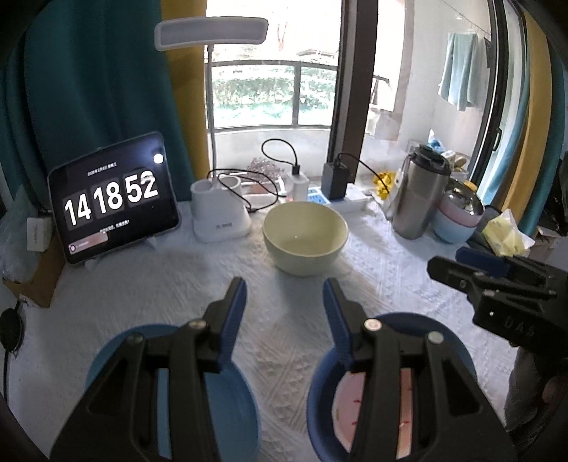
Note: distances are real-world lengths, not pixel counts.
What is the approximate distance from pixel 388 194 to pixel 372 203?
8.5cm

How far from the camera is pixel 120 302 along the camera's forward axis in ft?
0.77

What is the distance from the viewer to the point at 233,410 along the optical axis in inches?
5.92

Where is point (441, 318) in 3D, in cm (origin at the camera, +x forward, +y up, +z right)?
(23.9, -13.1, 23.4)

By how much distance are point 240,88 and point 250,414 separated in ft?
6.37

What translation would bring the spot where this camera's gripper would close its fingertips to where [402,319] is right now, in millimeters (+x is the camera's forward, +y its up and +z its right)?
(38, -48, 112)

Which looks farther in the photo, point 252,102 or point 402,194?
point 252,102

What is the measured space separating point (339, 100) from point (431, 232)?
39.0 centimetres

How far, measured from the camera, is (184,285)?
0.28m

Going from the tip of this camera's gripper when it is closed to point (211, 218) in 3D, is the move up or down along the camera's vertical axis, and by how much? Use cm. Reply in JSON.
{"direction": "up", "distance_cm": 5.5}

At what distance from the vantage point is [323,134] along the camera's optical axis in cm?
187.7

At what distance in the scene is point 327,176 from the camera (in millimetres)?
400

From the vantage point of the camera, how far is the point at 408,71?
144.9 cm

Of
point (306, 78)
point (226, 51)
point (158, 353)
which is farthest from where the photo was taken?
point (306, 78)

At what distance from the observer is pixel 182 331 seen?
0.07 m

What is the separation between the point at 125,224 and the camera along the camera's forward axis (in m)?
0.30

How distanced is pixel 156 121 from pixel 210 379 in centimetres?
37.5

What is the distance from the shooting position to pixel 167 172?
0.33 m

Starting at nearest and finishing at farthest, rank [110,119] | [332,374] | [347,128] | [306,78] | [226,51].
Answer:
[332,374] → [110,119] → [347,128] → [226,51] → [306,78]

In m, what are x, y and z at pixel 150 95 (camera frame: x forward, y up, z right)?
(0.246, 0.210, -0.206)

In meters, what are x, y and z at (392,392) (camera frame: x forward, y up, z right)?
(0.044, -0.047, 0.032)

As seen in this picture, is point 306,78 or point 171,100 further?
point 306,78

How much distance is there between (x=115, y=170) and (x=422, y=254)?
564mm

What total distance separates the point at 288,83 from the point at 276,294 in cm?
185.5

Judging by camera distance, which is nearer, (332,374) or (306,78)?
(332,374)

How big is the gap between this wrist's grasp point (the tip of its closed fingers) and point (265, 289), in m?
0.16

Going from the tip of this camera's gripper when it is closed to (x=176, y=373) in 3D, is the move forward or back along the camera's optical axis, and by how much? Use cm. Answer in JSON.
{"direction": "back", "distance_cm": 7.9}
